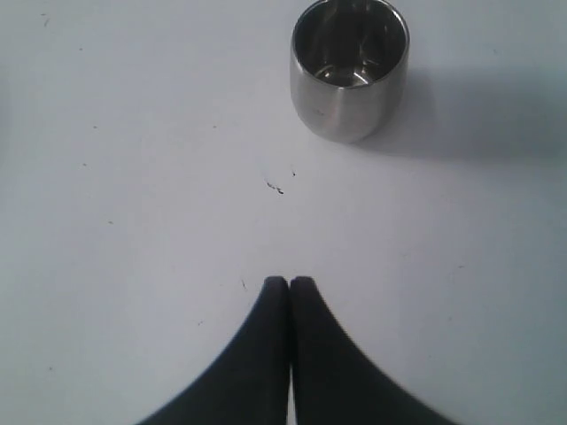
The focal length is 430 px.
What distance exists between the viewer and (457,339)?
25.9 cm

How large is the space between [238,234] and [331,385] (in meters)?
0.232

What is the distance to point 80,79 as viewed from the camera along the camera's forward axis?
0.364 meters

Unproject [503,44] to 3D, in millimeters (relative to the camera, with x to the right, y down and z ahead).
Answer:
(170, -114, 338)

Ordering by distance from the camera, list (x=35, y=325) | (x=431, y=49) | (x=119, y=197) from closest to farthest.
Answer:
(x=35, y=325) → (x=119, y=197) → (x=431, y=49)

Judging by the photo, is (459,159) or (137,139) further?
(137,139)

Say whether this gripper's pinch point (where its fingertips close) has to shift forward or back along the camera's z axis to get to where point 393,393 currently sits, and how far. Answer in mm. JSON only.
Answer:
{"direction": "back", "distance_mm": 53}

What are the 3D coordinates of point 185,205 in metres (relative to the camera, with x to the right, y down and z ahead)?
(-0.068, 0.009, 0.309)

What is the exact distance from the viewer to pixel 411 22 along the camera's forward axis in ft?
1.162

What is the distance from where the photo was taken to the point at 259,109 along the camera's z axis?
0.337m

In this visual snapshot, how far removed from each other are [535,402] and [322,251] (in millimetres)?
144

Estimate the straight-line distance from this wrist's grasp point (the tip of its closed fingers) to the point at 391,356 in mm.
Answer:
166

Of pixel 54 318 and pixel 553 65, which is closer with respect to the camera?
pixel 54 318

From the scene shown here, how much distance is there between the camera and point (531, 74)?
32.5cm

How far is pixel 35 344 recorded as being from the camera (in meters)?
0.280

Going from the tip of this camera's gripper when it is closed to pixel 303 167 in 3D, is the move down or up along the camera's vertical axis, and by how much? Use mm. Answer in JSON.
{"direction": "up", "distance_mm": 50}

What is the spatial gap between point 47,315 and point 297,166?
19.3cm

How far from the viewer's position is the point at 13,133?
0.348 meters

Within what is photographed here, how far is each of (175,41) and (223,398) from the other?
35.4 centimetres

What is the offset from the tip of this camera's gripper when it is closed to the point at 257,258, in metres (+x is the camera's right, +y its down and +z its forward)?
(-0.018, 0.012, 0.170)

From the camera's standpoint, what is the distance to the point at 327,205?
0.300 metres

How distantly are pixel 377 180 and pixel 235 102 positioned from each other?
4.97 inches

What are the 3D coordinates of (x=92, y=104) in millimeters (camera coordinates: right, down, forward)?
(-152, -71, 352)

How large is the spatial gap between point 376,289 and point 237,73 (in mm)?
199

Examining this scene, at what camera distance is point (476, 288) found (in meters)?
0.270

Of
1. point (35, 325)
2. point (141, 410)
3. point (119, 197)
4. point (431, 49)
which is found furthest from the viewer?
point (431, 49)

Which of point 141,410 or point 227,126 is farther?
point 227,126
